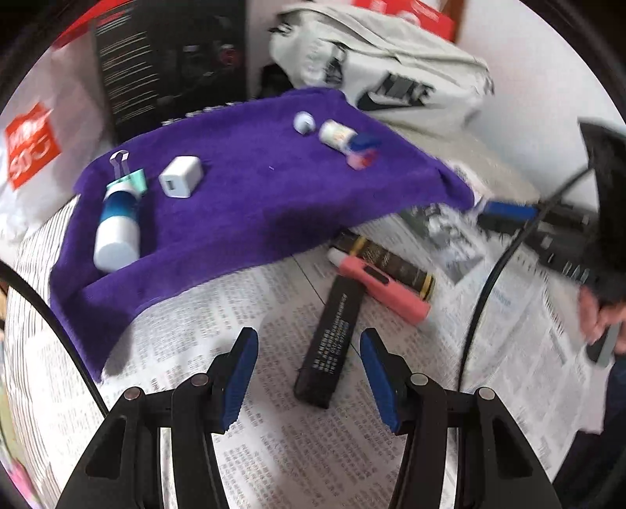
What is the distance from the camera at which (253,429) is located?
105 mm

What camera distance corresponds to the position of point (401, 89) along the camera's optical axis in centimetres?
25.0

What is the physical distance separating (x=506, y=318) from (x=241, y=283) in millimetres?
209

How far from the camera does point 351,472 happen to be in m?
0.093

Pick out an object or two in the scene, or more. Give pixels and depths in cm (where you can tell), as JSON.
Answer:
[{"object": "cable", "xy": [493, 282]}, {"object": "small bottle", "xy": [336, 135], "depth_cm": 21.7}, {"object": "pink marker", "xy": [381, 287], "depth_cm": 14.2}, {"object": "white charger cube", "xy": [180, 180], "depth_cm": 16.8}, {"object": "black tube", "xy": [331, 345], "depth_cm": 12.4}, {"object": "mint binder clip", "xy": [130, 178]}]

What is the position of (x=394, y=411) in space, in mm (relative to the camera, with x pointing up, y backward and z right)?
(-45, -65, 28)

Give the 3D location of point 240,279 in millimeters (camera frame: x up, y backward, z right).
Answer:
(-5, -153, -45)

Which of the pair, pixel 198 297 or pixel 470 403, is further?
pixel 198 297

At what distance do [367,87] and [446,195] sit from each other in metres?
0.197

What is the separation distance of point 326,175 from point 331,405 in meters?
0.188

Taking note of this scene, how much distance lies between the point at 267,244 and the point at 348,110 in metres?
0.231

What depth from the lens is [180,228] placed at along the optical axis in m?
0.166

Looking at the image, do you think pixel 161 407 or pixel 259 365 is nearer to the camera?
pixel 161 407

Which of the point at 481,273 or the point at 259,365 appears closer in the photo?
the point at 259,365

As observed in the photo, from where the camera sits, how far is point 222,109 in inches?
8.99

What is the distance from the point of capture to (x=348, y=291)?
14.3 cm

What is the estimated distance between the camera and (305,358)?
122 mm

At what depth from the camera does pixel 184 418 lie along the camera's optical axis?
5.5 centimetres
